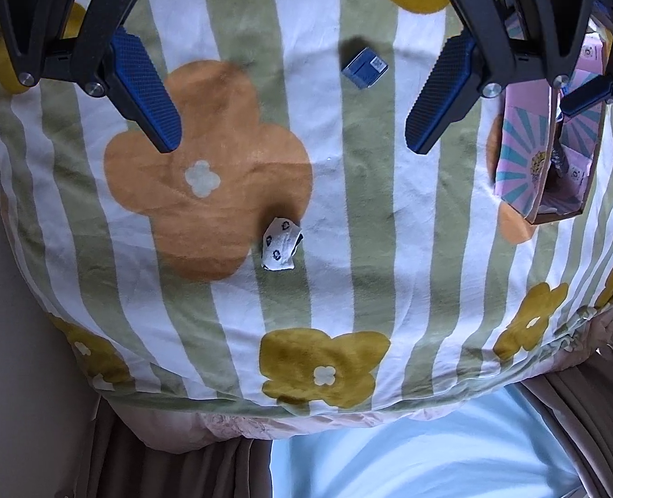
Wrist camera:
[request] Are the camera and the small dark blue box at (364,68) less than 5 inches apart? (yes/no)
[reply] no
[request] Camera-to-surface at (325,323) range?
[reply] about 17.4 inches
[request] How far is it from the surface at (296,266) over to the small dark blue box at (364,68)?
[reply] about 11.1 inches
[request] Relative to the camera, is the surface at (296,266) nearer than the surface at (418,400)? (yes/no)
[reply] yes
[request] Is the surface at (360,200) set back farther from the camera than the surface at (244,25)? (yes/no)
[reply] yes
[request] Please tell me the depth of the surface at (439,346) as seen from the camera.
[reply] about 21.1 inches
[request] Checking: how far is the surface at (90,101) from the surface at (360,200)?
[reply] about 15.7 inches
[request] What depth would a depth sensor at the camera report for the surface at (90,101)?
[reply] about 9.7 inches
